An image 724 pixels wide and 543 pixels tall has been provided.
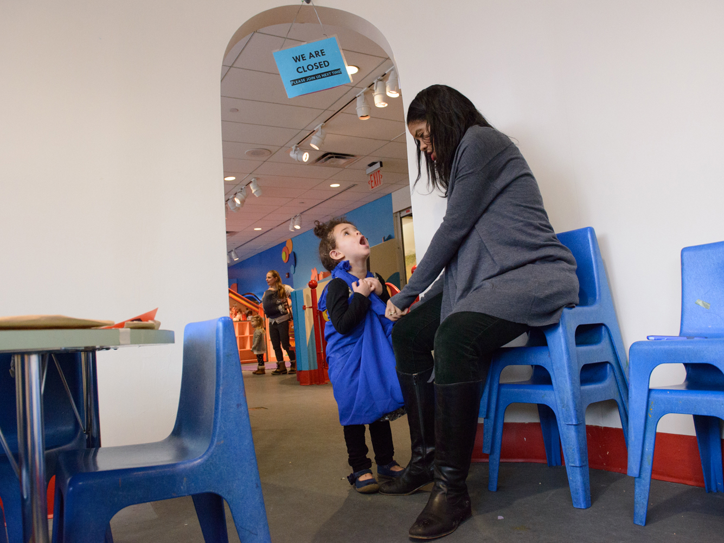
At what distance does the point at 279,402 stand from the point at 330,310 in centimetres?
249

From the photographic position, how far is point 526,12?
2.05 metres

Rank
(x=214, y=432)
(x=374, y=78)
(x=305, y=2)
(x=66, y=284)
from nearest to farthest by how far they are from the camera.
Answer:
(x=214, y=432)
(x=66, y=284)
(x=305, y=2)
(x=374, y=78)

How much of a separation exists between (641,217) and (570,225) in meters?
0.26

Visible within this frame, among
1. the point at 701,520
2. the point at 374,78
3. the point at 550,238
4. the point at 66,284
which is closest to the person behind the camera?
the point at 701,520

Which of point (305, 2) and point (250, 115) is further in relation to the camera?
point (250, 115)

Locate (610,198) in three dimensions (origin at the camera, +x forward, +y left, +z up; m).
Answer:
(1.78, -0.83, 0.24)

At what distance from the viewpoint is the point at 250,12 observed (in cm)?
215

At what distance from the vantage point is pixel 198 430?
996mm

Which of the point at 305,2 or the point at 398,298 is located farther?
the point at 305,2

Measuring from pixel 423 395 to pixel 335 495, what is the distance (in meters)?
0.43

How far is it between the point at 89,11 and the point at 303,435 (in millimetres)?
2074

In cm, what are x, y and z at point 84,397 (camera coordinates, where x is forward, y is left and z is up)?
(130, 67, -30)

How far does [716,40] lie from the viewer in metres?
1.53

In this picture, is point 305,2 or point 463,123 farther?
point 305,2

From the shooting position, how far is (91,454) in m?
1.04

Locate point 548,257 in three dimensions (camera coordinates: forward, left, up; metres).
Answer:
(1.50, -0.52, 0.04)

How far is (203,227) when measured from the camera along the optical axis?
1.98 metres

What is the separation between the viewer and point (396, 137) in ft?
18.5

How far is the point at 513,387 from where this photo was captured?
5.44 ft

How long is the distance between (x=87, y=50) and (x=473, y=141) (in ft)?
4.67

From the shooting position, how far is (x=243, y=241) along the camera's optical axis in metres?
11.4

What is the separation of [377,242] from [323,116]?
3.64 meters
